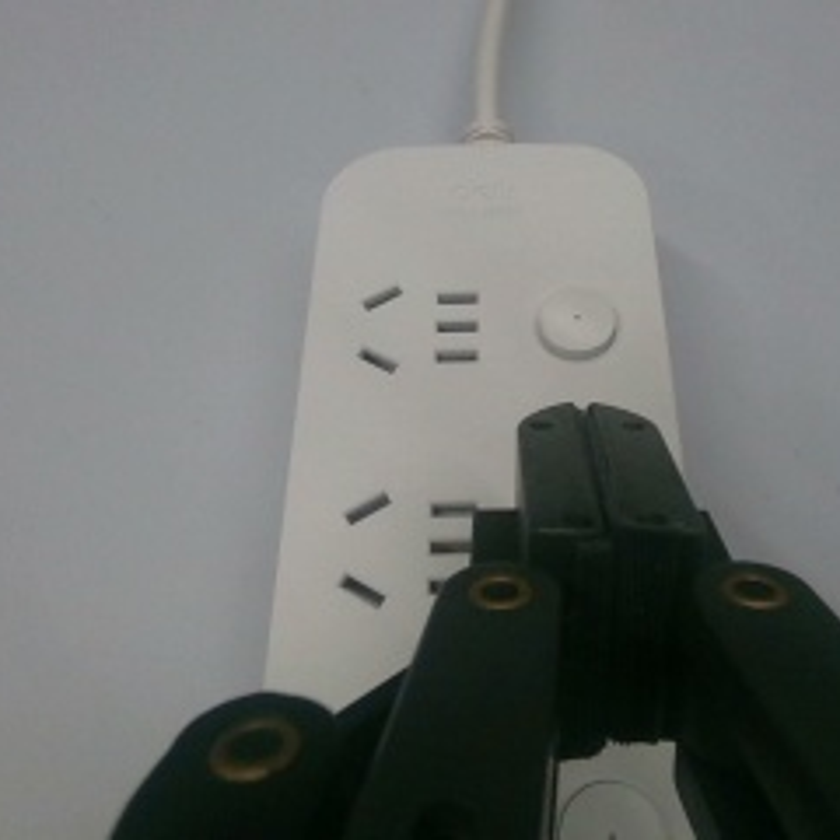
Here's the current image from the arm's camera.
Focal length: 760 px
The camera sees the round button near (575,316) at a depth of 14 cm.
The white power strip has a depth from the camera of 14 cm.
